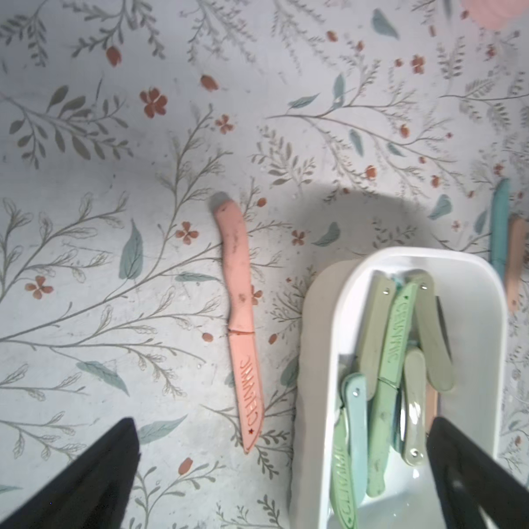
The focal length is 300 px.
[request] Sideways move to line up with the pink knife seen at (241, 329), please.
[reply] Probably 0.03 metres left.
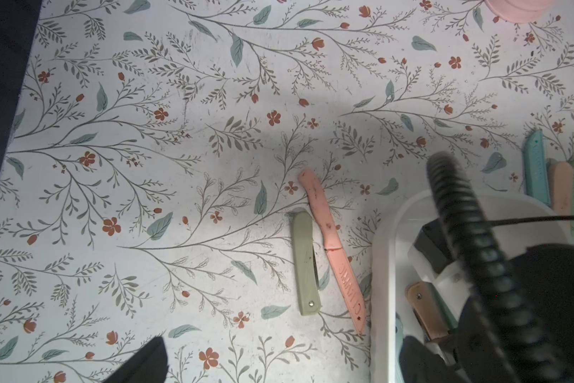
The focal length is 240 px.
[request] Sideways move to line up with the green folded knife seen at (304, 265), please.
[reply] Probably 0.02 metres right.
